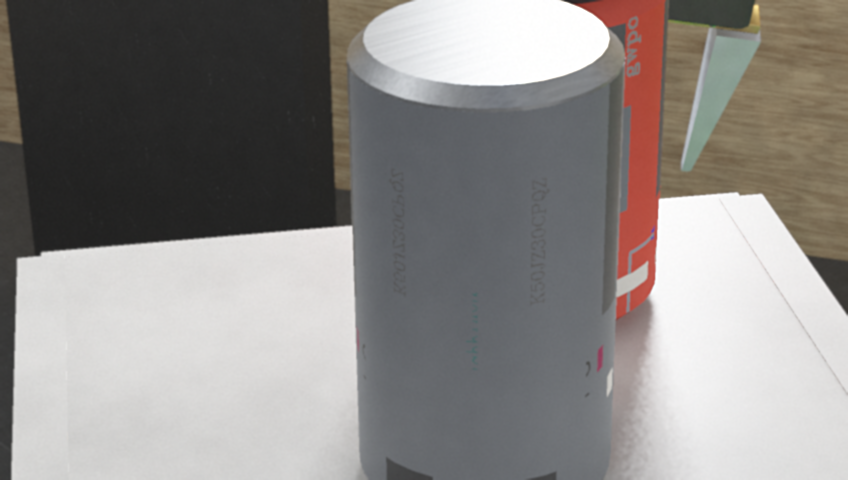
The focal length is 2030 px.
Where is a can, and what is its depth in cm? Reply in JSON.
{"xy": [485, 239], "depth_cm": 46.8}
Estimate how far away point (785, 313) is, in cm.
60.6
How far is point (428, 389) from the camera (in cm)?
49.1
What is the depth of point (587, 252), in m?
0.481
